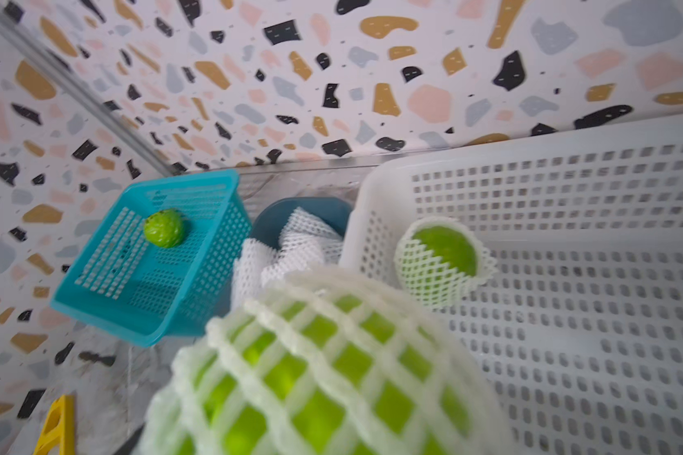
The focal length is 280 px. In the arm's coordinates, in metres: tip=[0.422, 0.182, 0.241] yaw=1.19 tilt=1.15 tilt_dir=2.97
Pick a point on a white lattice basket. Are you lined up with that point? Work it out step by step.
White lattice basket: pixel (583, 331)
Spot straight below the gripper: (413, 441)
Error right in the picture ≈ 0.158 m
Error up in the picture ≈ 0.072 m
Picture right, in the arm's axes = (cos(yaw), sin(yaw)) = (cos(1.19), sin(1.19)) = (0.372, 0.928)
Picture up, in the arm's axes = (-sin(yaw), cos(yaw)) = (-0.928, 0.372)
Move = error right × picture right + error up × picture up = 0.158 × (0.372, 0.928) + 0.072 × (-0.928, 0.372) = (-0.008, 0.173) m
Goal = tip + move = (0.422, 0.182) + (-0.008, 0.173) = (0.414, 0.355) m
Distance to move = √((-0.008)² + 0.173²) = 0.173 m
Lined up (within 0.02 m)? 0.173 ≥ 0.02, so no
